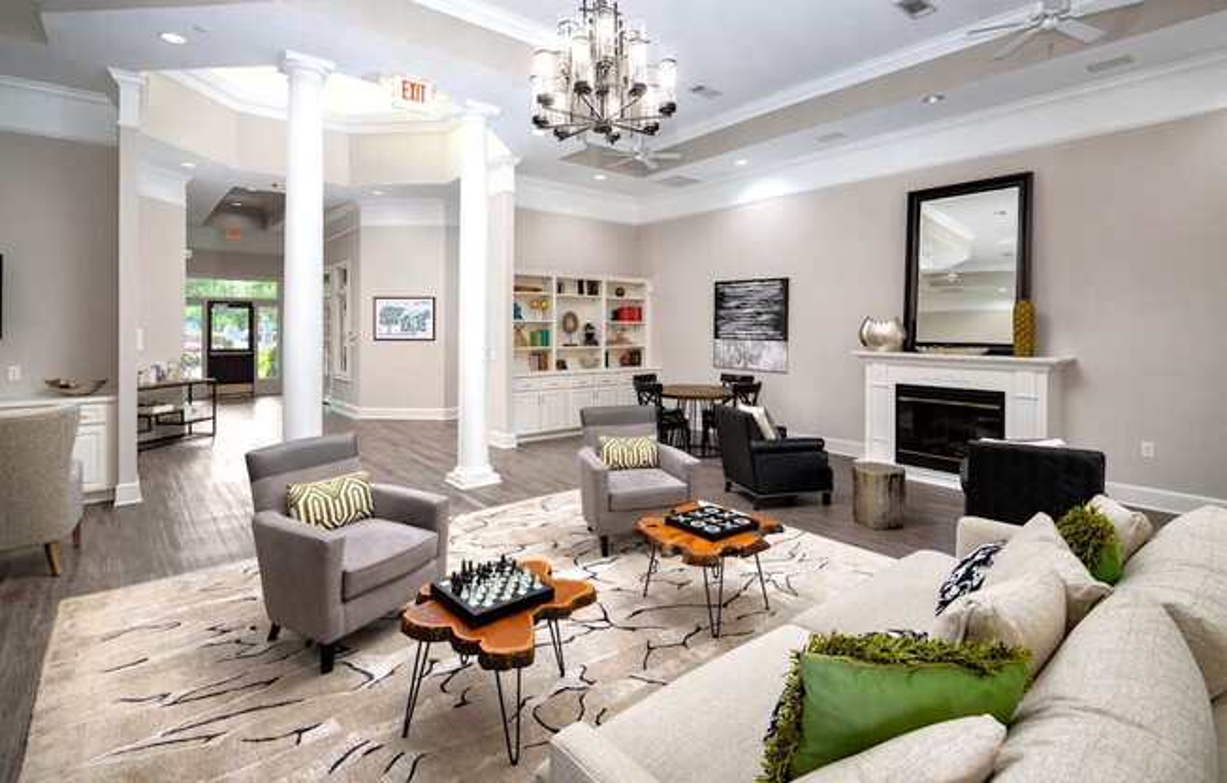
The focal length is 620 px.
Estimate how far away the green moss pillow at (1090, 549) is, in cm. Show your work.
Edges: (1066, 511), (1121, 576)
Physical size ≈ 25.4 cm
Apparent size = √((1121 - 1066)² + (576 - 511)²) = 85 px
Distance = focal length × physical size / apparent size = 620 × 25.4 / 85 = 185.3 cm
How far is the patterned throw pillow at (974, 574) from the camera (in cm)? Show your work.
Edges: (993, 542), (936, 615)
Physical size ≈ 29.2 cm
Apparent size = √((993 - 936)² + (615 - 542)²) = 93 px
Distance = focal length × physical size / apparent size = 620 × 29.2 / 93 = 194.7 cm
